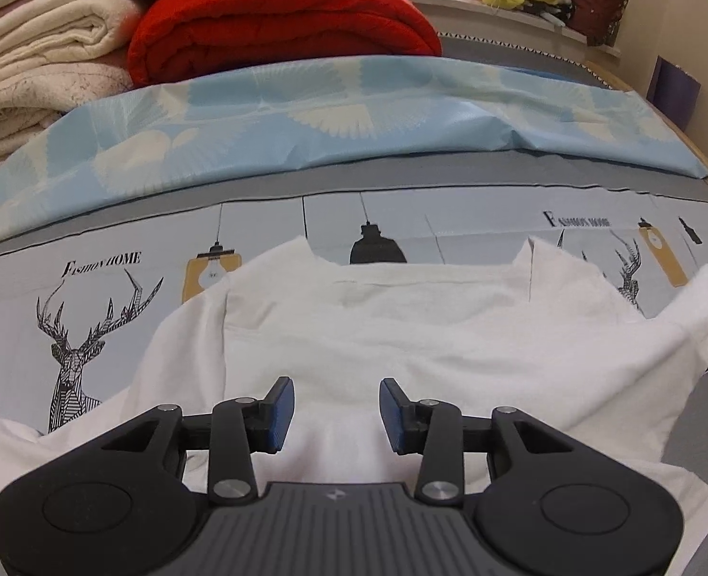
<question>Along the viewing direction, how far away is the spot at pixel (212, 132)?</question>
<answer>Somewhere near 18.2 inches.</answer>
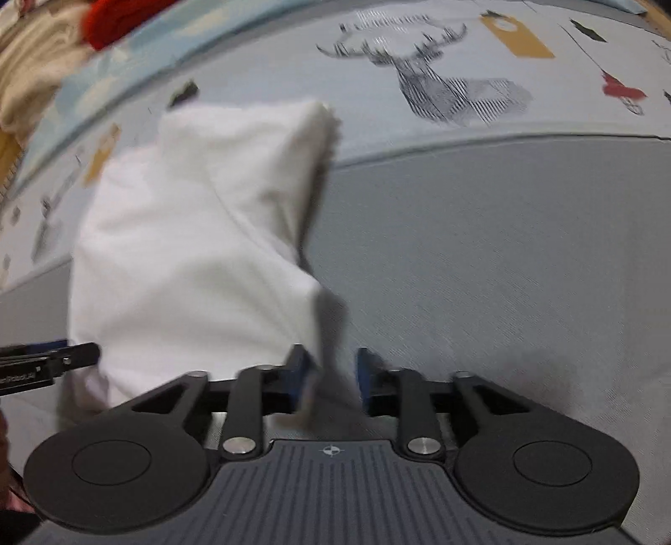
<question>Along the viewing direction, how far away is the spot at pixel (508, 486)?</question>
<answer>Somewhere near 1.7 inches.</answer>
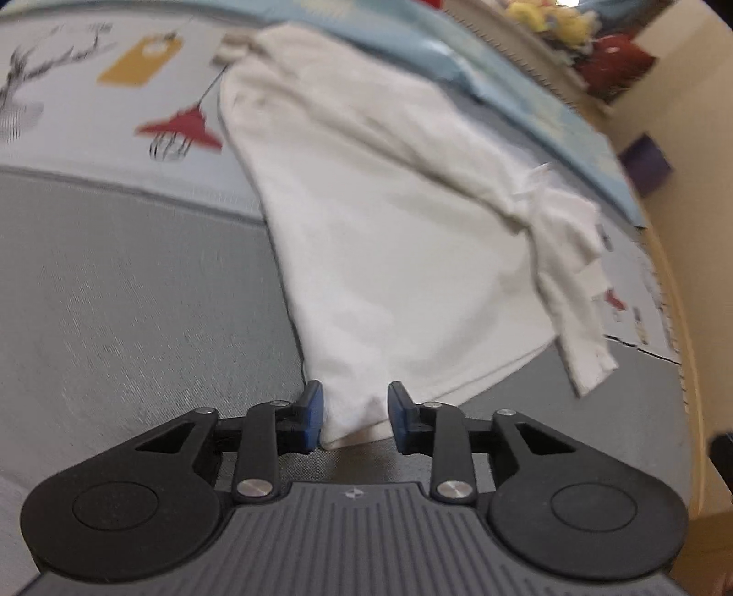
<question>Along the viewing direction, how far away is the spot at pixel (378, 549)?</question>
<answer>Somewhere near 1.8 inches.</answer>
